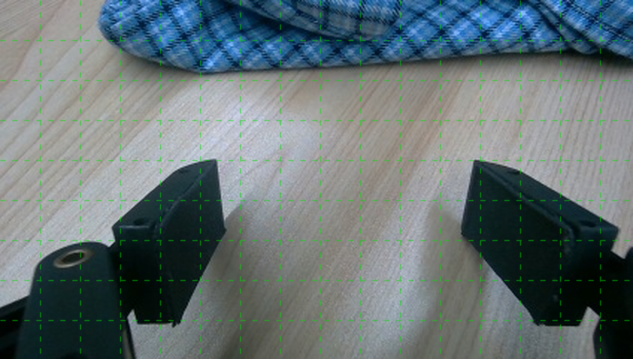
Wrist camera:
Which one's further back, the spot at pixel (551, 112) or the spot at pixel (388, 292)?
the spot at pixel (551, 112)

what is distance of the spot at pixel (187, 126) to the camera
12.5 cm

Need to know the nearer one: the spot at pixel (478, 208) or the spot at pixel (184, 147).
the spot at pixel (478, 208)

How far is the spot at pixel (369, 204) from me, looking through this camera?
11.3 cm

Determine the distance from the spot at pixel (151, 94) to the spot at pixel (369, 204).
9.8 cm

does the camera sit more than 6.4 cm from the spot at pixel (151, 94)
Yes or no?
yes

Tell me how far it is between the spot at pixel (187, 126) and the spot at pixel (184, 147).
1.0 cm

